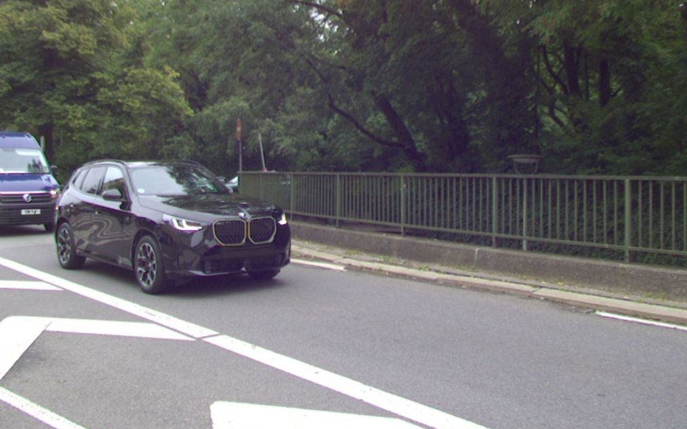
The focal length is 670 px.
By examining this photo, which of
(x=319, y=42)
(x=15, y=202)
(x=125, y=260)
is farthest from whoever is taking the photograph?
(x=319, y=42)

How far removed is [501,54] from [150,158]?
55679mm

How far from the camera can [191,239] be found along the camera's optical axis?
27.0 feet

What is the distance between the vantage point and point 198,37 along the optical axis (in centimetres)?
1565

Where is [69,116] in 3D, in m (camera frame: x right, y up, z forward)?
(-11.41, 3.96, 27.23)

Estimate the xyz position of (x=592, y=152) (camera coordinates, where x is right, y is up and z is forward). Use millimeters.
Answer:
(5358, 1320, 14821)

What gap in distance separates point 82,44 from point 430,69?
622 inches

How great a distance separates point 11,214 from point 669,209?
565 inches

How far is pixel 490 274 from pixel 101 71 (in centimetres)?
2455

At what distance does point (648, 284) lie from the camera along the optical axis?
7.72 m

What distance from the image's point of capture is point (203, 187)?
10.1m

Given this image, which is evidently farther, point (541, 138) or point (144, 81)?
point (144, 81)

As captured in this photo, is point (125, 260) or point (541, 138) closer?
point (125, 260)

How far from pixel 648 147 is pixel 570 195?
6.48ft

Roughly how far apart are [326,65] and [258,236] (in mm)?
11312

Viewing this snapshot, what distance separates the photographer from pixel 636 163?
552 inches

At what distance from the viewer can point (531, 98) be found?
1697 cm

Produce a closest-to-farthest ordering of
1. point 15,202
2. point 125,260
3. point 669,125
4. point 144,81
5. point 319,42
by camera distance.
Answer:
point 125,260
point 669,125
point 15,202
point 319,42
point 144,81

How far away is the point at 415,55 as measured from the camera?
16.2m

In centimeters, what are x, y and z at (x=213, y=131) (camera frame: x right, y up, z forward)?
(-1157, 716, 5865)

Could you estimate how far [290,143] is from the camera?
56.0m

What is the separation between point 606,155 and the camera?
15.9m

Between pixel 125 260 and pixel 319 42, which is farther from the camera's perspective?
pixel 319 42
